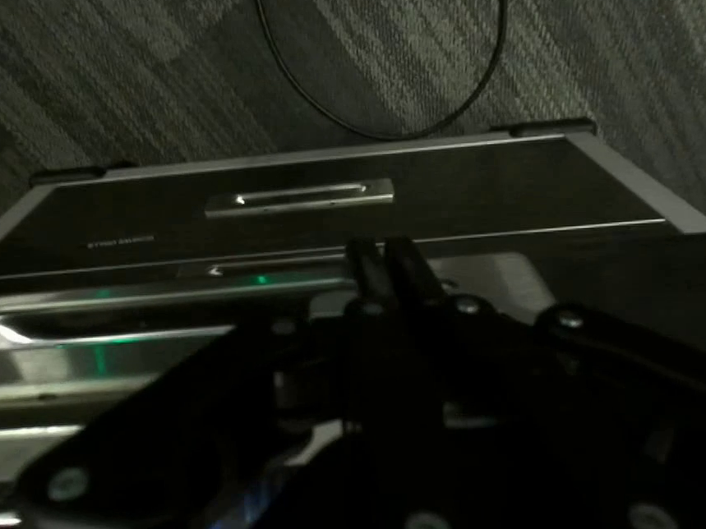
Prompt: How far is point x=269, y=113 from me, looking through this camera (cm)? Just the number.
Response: 102.7

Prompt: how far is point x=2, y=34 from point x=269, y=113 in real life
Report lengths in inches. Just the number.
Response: 18.2

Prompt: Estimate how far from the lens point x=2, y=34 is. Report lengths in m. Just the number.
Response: 0.958

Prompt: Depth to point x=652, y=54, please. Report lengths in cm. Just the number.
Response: 101.3

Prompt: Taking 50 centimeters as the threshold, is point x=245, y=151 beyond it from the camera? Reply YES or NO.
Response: YES

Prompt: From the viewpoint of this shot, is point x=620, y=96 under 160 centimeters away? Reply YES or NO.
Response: YES

